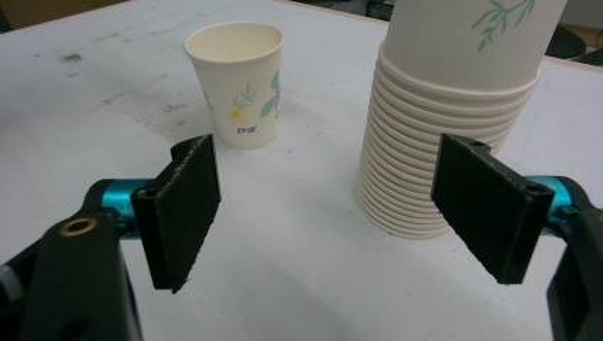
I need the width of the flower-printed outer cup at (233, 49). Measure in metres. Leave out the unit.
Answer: 0.056
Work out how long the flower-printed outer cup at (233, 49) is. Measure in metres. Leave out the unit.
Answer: 0.097
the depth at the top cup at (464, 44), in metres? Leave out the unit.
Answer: 0.114
